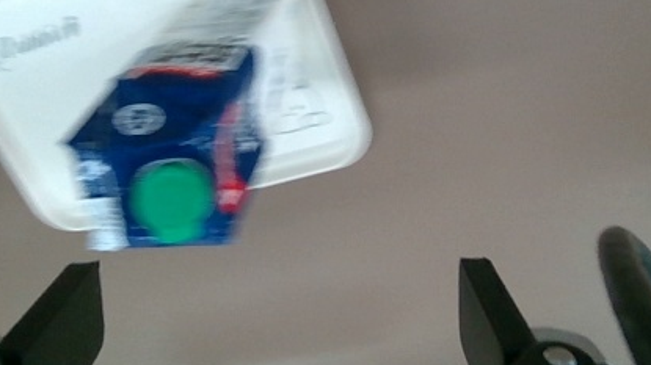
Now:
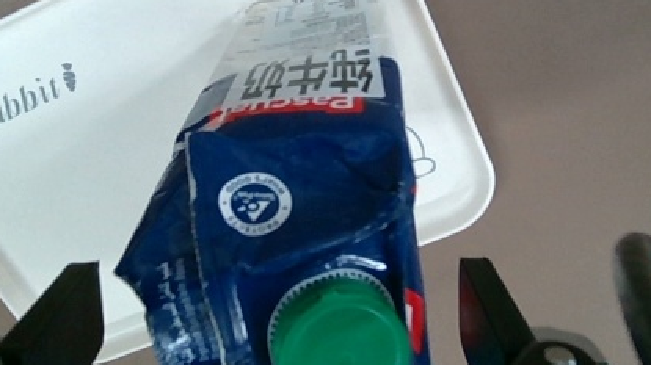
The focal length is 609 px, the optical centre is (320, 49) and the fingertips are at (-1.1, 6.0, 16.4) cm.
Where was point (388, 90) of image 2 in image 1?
[243, 66]
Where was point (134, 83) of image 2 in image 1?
[116, 35]
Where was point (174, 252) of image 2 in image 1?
[100, 136]
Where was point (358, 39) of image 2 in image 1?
[247, 29]
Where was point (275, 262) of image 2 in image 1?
[143, 149]
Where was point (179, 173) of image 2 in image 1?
[109, 98]
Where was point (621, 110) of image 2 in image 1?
[473, 93]
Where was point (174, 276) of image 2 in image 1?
[97, 148]
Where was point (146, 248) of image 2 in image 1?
[83, 133]
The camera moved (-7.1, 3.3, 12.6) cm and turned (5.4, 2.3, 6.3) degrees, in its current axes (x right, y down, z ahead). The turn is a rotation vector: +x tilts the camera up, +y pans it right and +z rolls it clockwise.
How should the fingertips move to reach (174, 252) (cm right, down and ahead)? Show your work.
In image 1: (100, 136)
Lens distortion: small
Corrected for the turn = (100, 136) rotated by (-5.4, -2.3, -6.3) degrees = (82, 223)
Disparity in x = 82 - 174 = -92 px
Pixels from centre = 82 - 320 = -238 px
Depth = (focal length * move right - pixels from centre * move ahead) / disparity = (609 * (-7.1) - (-238) * 12.6) / (-92) = (-4323.9 - (-2998.8)) / (-92) = -1325.1 / (-92) = 14.4 cm
Right of the camera = (x - centre x) * depth / focal length = (174 - 320) * 14.4 / 609 = -3.5 cm
Down from the camera = (y - centre y) * depth / focal length = (252 - 49) * 14.4 / 609 = 4.8 cm
From the fingertips = (right, down, depth) - fingertips = (-3.5, 4.8, 14.4) - (-1.1, 6.0, 16.4) = (-2.4, -1.2, -2.0) cm
Between the fingers? maybe
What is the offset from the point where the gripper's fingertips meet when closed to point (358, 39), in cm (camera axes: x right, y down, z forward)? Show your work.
In image 1: (247, 29)
Lens distortion: small
Corrected for the turn = (247, 29) rotated by (-5.4, -2.3, -6.3) degrees = (223, 96)
Disparity in x = 223 - 358 = -135 px
Pixels from centre = 223 - 320 = -97 px
Depth = (focal length * move right - pixels from centre * move ahead) / disparity = (609 * (-7.1) - (-97) * 12.6) / (-135) = (-4323.9 - (-1222.2)) / (-135) = -3101.7 / (-135) = 23.0 cm
Right of the camera = (x - centre x) * depth / focal length = (358 - 320) * 23.0 / 609 = 1.4 cm
Down from the camera = (y - centre y) * depth / focal length = (39 - 49) * 23.0 / 609 = -0.4 cm
From the fingertips = (right, down, depth) - fingertips = (1.4, -0.4, 23.0) - (-1.1, 6.0, 16.4) = (2.5, -6.4, 6.6) cm
Between the fingers? no
